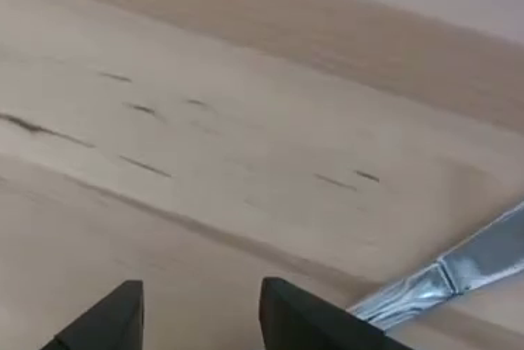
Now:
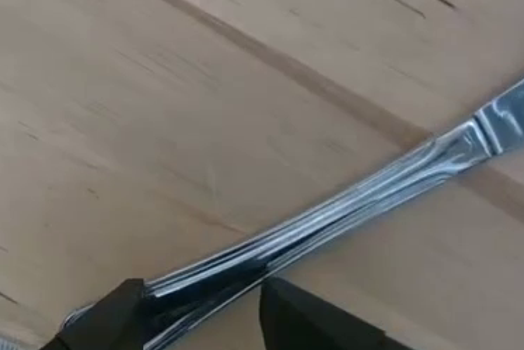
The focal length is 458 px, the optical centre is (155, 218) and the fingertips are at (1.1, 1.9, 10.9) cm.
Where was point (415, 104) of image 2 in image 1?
[363, 262]
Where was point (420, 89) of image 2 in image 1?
[370, 248]
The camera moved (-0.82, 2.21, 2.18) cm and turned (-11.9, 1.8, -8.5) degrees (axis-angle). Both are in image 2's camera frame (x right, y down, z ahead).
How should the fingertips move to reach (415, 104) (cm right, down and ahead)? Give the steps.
Match in image 1: (363, 262)
Lens distortion: small
Corrected for the turn = (363, 262) rotated by (11.9, -1.8, 8.5) degrees = (343, 196)
Shift in y = 196 - 104 = 92 px
Pixels from centre = 196 - 218 = -22 px
Depth = (focal length × move down - pixels from centre × move ahead) / shift = (458 × 2.21 - (-22) × 2.18) / 92 = (1012.18 - (-47.96)) / 92 = 1060.14 / 92 = 11.5 cm
Right of the camera = (x - centre x) × depth / focal length = (415 - 155) × 11.5 / 458 = 6.5 cm
Down from the camera = (y - centre y) × depth / focal length = (104 - 218) × 11.5 / 458 = -2.9 cm
From the fingertips = (right, down, depth) - fingertips = (6.5, -2.9, 11.5) - (1.1, 1.9, 10.9) = (5.4, -4.8, 0.6) cm
Is that point where the fingertips would close? no
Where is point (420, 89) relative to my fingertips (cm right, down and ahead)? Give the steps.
Match in image 1: (370, 248)
Lens distortion: small
Corrected for the turn = (370, 248) rotated by (11.9, -1.8, 8.5) degrees = (353, 183)
Shift in y = 183 - 89 = 94 px
Pixels from centre = 183 - 218 = -35 px
Depth = (focal length × move down - pixels from centre × move ahead) / shift = (458 × 2.21 - (-35) × 2.18) / 94 = (1012.18 - (-76.3)) / 94 = 1088.48 / 94 = 11.6 cm
Right of the camera = (x - centre x) × depth / focal length = (420 - 155) × 11.6 / 458 = 6.7 cm
Down from the camera = (y - centre y) × depth / focal length = (89 - 218) × 11.6 / 458 = -3.3 cm
From the fingertips = (right, down, depth) - fingertips = (6.7, -3.3, 11.6) - (1.1, 1.9, 10.9) = (5.6, -5.2, 0.7) cm
Is that point where the fingertips would close? no
